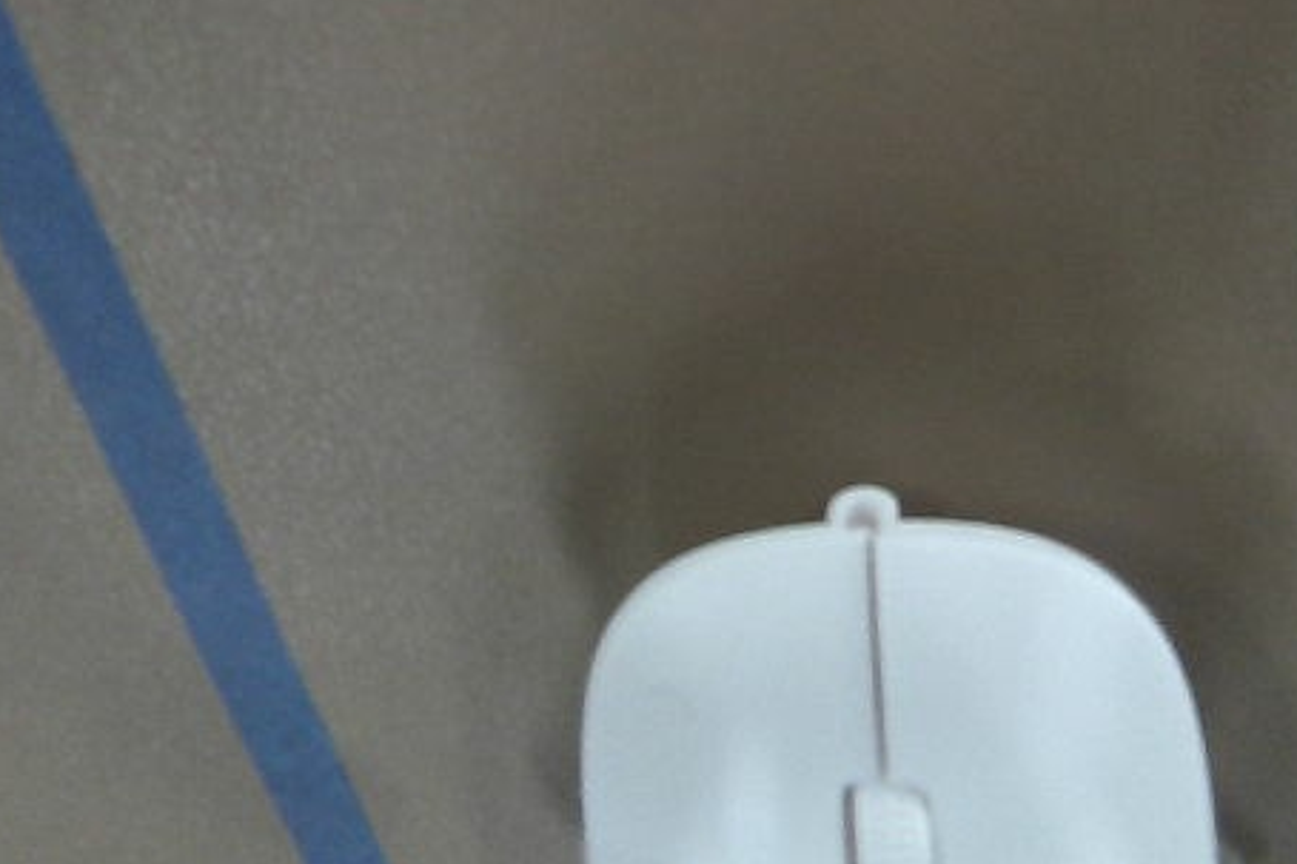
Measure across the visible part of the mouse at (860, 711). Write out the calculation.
Real size ≈ 5.6 cm
Edge pixels: (582, 711), (1198, 711)
Size in the image = 1198 - 582 = 616 px
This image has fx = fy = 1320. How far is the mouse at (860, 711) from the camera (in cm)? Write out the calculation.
Distance from the camera = focal length · real size / size in the image = 1320 · 5.6 / 616 = 12.0 cm
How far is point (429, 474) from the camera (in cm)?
13.2
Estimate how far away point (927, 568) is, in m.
0.12
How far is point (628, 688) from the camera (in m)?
0.12
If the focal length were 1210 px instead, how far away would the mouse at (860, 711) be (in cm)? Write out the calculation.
Distance from the camera = focal length · real size / size in the image = 1210 · 5.6 / 616 = 11.0 cm
